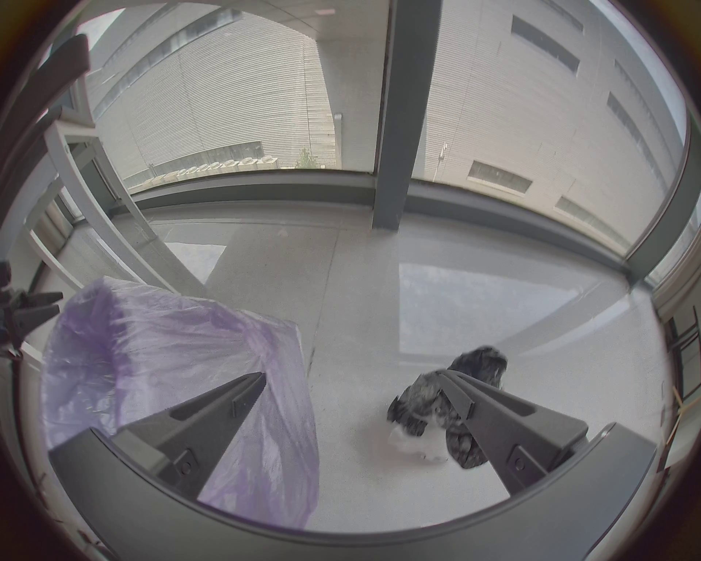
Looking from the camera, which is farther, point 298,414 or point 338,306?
point 338,306

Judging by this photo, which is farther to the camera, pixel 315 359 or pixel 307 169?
pixel 307 169

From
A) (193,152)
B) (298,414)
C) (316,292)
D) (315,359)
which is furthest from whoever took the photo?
(193,152)

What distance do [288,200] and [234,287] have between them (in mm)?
298

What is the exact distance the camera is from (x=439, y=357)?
28.5 cm

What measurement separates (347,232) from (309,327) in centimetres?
24.2

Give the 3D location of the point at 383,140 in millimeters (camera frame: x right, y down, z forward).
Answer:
(60, -248, 286)

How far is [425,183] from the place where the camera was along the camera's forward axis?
18.81 inches

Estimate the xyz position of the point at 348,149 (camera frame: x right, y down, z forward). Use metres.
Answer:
(-0.005, -0.352, 0.446)

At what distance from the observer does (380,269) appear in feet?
1.26

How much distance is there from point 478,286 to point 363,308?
258 mm

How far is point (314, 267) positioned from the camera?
38.7 centimetres

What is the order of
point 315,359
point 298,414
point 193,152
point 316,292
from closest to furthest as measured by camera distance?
point 298,414
point 315,359
point 316,292
point 193,152

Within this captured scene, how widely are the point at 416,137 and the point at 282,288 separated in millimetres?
372

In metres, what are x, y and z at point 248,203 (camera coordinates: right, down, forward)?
(-0.317, -0.238, 0.520)

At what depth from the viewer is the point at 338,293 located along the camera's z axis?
35.4 cm

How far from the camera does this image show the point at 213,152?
0.46 meters

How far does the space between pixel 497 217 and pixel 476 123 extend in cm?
25.6

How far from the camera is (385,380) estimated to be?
0.884ft

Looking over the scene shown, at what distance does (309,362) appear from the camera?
0.938ft

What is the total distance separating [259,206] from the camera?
1.674 feet

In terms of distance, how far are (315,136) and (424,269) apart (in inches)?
17.24

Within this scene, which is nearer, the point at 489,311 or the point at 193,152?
the point at 489,311
